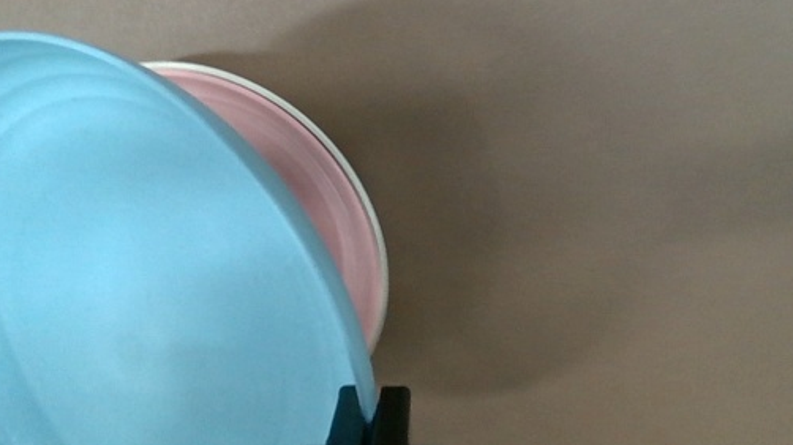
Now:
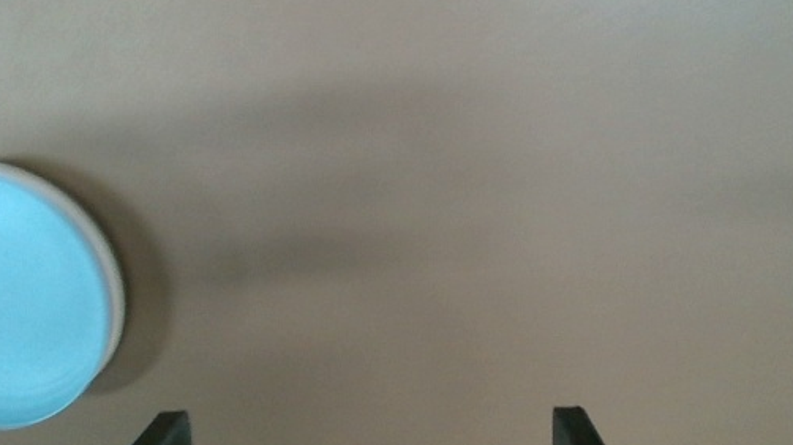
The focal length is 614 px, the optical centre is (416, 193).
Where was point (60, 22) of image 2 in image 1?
out of view
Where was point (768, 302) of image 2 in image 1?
out of view
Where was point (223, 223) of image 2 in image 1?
[536, 104]
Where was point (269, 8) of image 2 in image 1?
out of view
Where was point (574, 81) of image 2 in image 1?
out of view
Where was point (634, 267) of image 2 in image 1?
out of view
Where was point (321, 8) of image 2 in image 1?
out of view
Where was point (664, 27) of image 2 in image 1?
out of view
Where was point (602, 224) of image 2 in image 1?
out of view
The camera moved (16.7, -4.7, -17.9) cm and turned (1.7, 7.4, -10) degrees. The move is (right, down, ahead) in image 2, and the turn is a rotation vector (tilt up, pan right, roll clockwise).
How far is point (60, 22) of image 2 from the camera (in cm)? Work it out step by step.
Match in image 1: out of view, so can't triangulate
Depth: about 42.9 cm
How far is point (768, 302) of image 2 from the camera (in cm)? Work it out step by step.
Match in image 1: out of view, so can't triangulate
Depth: about 42.8 cm
